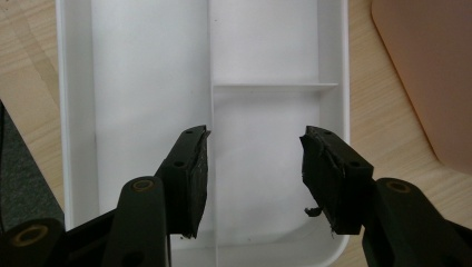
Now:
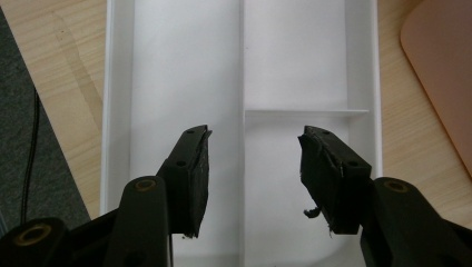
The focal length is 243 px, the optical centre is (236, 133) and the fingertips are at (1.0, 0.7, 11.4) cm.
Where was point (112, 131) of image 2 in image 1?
[72, 118]
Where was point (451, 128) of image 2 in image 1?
[416, 100]
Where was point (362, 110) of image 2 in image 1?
[332, 84]
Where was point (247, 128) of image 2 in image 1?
[217, 105]
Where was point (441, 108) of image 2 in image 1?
[407, 81]
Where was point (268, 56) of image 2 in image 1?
[238, 28]
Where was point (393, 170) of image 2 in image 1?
[362, 143]
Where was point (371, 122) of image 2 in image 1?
[340, 96]
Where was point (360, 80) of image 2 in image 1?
[330, 53]
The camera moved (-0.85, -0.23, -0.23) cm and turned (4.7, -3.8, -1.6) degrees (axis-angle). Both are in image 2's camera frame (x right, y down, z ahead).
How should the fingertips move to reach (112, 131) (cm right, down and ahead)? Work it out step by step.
Same point in image 1: (72, 118)
Lens distortion: small
Without the rotation = (72, 118) rotated by (-4.7, 3.8, 1.6) degrees = (95, 134)
Shift in x = 95 - 112 = -17 px
Pixels from centre = 95 - 236 = -141 px
Depth = (focal length × move right - pixels from centre × move ahead) / shift = (243 × (-0.85) - (-141) × (-0.23)) / (-17) = (-206.55 - 32.43) / (-17) = -238.98 / (-17) = 14.1 cm
Right of the camera = (x - centre x) × depth / focal length = (112 - 236) × 14.1 / 243 = -7.2 cm
Down from the camera = (y - centre y) × depth / focal length = (131 - 133) × 14.1 / 243 = -0.1 cm
Offset = (right, down, depth) - fingertips = (-7.2, -0.1, 14.1) - (1.0, 0.7, 11.4) = (-8.2, -0.8, 2.7) cm
Between the fingers? no
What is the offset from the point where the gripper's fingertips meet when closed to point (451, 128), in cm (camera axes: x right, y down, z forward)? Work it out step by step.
Same point in image 1: (416, 100)
Lens distortion: small
Without the rotation = (416, 100) rotated by (-4.7, 3.8, 1.6) degrees = (441, 124)
Shift in x = 441 - 451 = -10 px
Pixels from centre = 441 - 236 = 205 px
Depth = (focal length × move right - pixels from centre × move ahead) / shift = (243 × (-0.85) - 205 × (-0.23)) / (-10) = (-206.55 - (-47.15)) / (-10) = -159.4 / (-10) = 15.9 cm
Right of the camera ≈ 14.3 cm
Down from the camera ≈ -0.3 cm
Offset = (right, down, depth) - fingertips = (14.3, -0.3, 15.9) - (1.0, 0.7, 11.4) = (13.3, -1.0, 4.5) cm
Between the fingers? no
